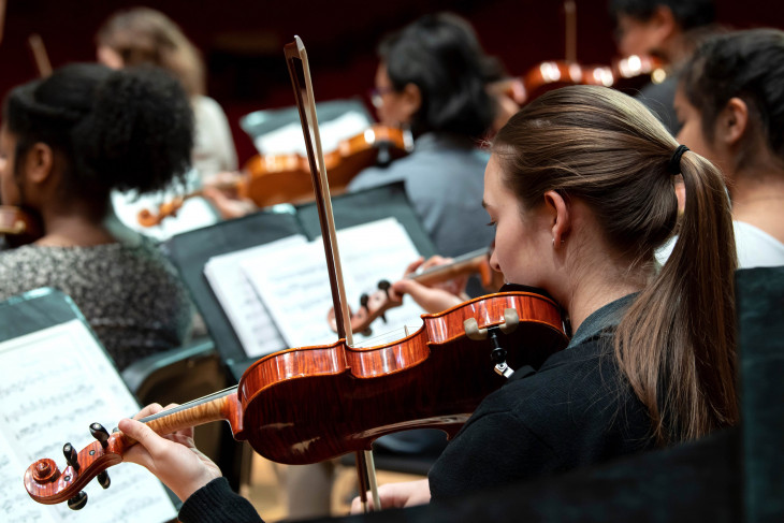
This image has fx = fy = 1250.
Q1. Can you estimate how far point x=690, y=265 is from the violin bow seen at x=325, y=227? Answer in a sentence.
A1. The actual distance between the violin bow seen at x=325, y=227 and point x=690, y=265 is close to 1.3 ft.

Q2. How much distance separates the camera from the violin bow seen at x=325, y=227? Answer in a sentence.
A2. The distance between the lens and the violin bow seen at x=325, y=227 is 4.6 ft.

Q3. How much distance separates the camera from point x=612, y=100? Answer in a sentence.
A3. Seen from the camera, point x=612, y=100 lies at a depth of 4.5 ft.

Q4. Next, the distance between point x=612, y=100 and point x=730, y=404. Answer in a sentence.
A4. A straight line from point x=612, y=100 to point x=730, y=404 would be 1.2 ft long.

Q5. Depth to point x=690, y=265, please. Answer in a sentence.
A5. From where the picture was taken, point x=690, y=265 is about 4.4 ft away.

